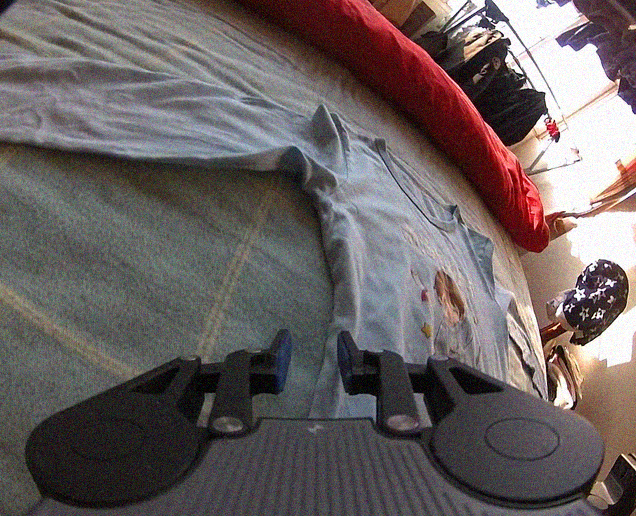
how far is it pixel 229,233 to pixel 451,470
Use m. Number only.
0.151

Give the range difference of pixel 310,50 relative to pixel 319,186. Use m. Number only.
0.221

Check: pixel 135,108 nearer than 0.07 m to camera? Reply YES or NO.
NO

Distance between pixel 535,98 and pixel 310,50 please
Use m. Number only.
1.722

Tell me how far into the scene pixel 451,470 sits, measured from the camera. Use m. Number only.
0.044

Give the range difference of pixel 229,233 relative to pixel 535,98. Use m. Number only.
-1.069

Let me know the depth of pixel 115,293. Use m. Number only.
0.107

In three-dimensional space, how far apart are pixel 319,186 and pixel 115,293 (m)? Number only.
0.164

